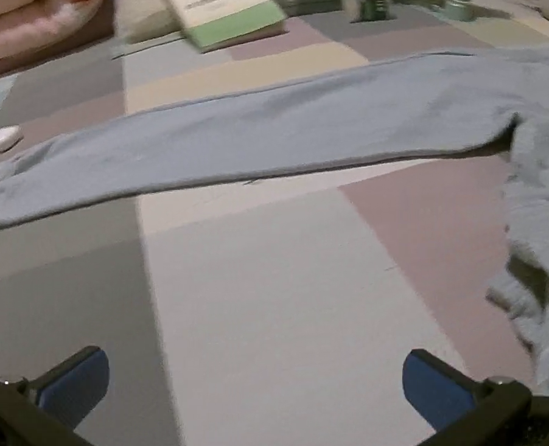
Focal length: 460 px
Please report the distance between the lens and pixel (491, 60).
About 579 mm
Please report the distance between the lens and pixel (238, 159).
About 440 mm
Please report the distance between the lens and pixel (507, 309).
About 277 mm
Please report the distance between the lens and pixel (190, 174).
About 425 mm
Please report the distance between the lens and pixel (502, 315).
About 275 mm
Please report the distance between the lens and pixel (237, 334).
About 288 mm
What's the straight distance from pixel (491, 60) over to pixel (238, 159)?
About 418 mm
